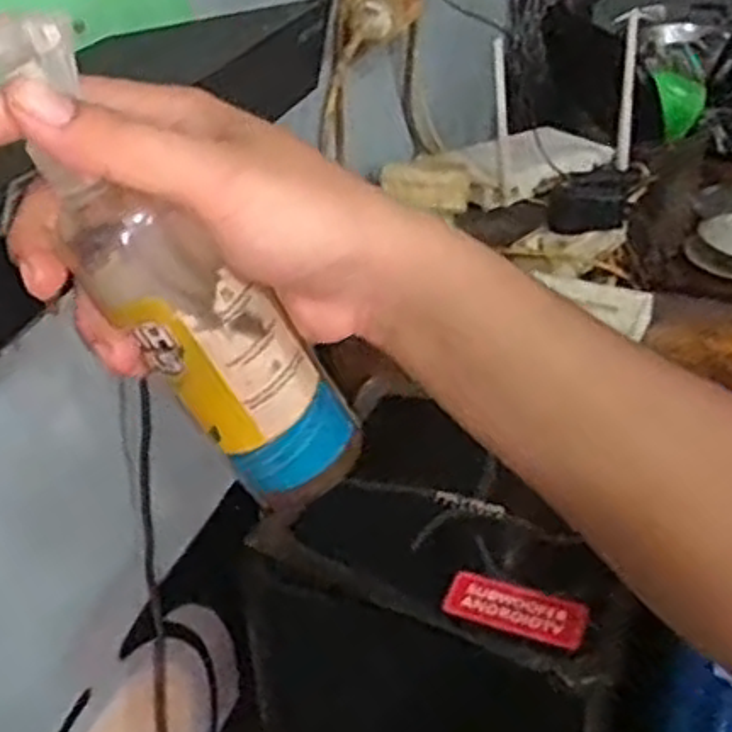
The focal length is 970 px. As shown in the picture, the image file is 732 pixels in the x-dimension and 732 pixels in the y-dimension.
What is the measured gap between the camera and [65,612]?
0.610m

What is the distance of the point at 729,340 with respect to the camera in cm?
85.1

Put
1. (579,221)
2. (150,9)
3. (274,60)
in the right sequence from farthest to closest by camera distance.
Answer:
(579,221) > (274,60) > (150,9)

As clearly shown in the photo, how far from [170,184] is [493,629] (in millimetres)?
422

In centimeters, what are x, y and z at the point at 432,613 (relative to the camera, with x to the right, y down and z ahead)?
(4.2, 15.8, 63.0)

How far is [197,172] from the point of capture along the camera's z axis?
282 millimetres

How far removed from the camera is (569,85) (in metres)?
1.691

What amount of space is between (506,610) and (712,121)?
1578mm

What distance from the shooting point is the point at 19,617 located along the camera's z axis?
568mm

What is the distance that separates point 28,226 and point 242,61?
1.062 ft

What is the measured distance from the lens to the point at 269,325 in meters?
0.324

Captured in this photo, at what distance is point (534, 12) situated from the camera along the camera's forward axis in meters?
1.723

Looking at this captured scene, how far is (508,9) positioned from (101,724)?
1.337m

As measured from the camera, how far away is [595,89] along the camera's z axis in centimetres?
166.6

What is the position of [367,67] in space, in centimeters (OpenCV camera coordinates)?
(0.2, -32.5, 103.2)

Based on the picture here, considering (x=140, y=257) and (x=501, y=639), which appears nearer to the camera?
(x=140, y=257)

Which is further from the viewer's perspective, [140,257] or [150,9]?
[150,9]

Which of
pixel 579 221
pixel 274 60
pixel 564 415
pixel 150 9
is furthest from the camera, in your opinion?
pixel 579 221

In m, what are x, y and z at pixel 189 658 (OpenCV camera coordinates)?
(-0.142, 0.233, 0.785)

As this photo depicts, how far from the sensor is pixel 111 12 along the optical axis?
0.524m

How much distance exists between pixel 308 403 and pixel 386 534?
13.83 inches

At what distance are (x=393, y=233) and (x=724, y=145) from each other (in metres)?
1.826
